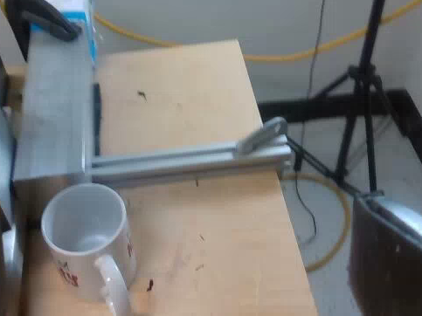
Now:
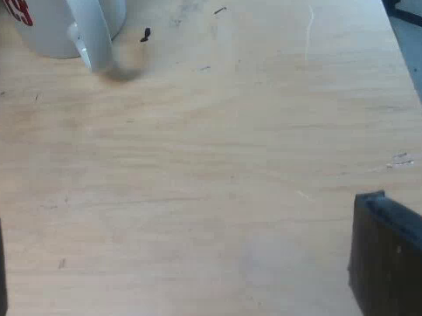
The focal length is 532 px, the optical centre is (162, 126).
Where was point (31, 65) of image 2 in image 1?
[71, 308]
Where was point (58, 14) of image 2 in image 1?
[96, 282]
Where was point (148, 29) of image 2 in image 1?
[151, 281]
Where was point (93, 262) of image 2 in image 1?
out of view
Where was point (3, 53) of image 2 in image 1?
[52, 297]
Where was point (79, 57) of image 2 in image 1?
[104, 302]
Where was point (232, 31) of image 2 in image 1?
[208, 285]
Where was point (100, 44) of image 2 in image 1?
[125, 309]
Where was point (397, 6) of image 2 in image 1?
[346, 181]
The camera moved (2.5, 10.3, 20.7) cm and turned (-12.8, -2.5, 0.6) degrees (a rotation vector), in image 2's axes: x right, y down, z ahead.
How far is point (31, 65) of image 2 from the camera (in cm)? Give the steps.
In image 1: (71, 308)
Lens distortion: small
Corrected for the turn = (71, 308) rotated by (12.8, 2.5, -0.6) degrees = (100, 183)
Disparity in y = 183 - 65 = 118 px
Pixels from centre = 183 - 126 = 57 px
Depth = (focal length * move down - pixels from centre * move ahead) / disparity = (532 * 10.3 - 57 * 20.7) / 118 = (5479.6 - 1179.9) / 118 = 4299.7 / 118 = 36.4 cm
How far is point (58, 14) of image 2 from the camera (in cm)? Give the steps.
In image 1: (96, 282)
Lens distortion: small
Corrected for the turn = (96, 282) rotated by (12.8, 2.5, -0.6) degrees = (123, 159)
Disparity in y = 159 - 14 = 145 px
Pixels from centre = 159 - 126 = 33 px
Depth = (focal length * move down - pixels from centre * move ahead) / disparity = (532 * 10.3 - 33 * 20.7) / 145 = (5479.6 - 683.1) / 145 = 4796.5 / 145 = 33.1 cm
